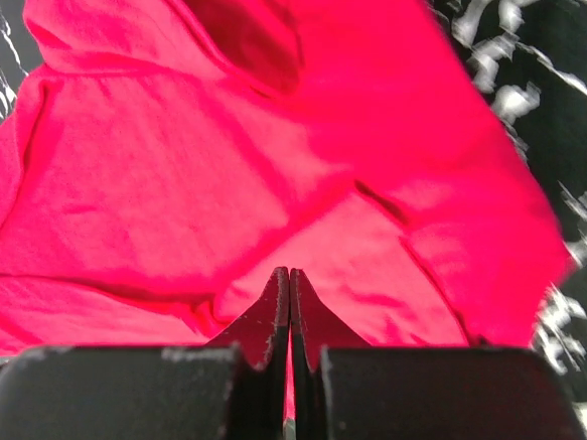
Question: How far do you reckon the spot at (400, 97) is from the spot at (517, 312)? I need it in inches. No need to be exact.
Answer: 5

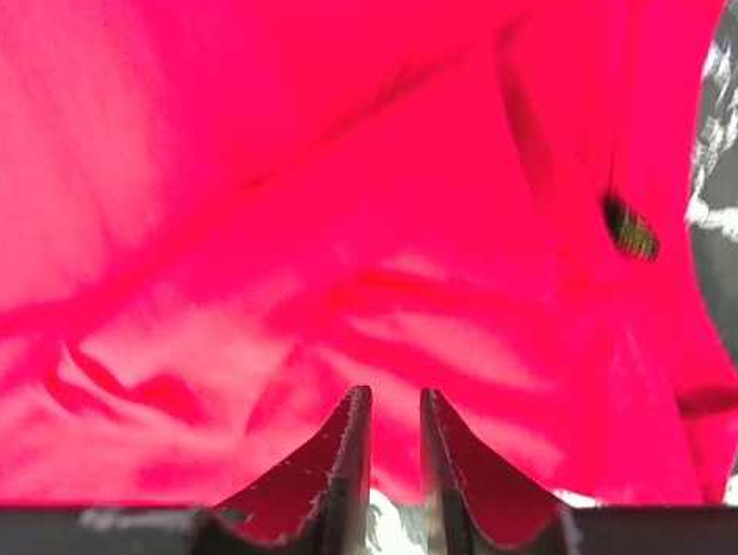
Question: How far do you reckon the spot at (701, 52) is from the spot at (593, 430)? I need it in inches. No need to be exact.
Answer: 5

